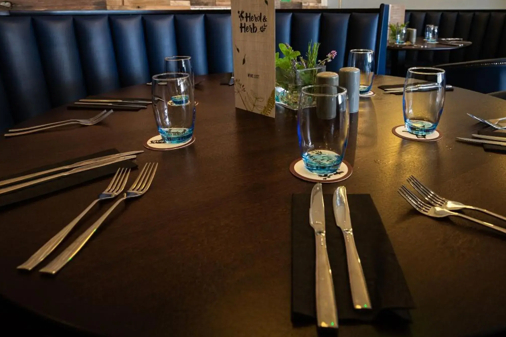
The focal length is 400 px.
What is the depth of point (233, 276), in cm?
32.2
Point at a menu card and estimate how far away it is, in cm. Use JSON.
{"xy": [254, 46], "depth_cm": 68.3}
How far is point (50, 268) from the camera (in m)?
0.329
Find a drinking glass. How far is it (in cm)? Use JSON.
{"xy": [323, 126], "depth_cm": 45.2}
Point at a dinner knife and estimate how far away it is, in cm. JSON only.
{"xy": [49, 170], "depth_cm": 47.7}
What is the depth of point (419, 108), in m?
0.598
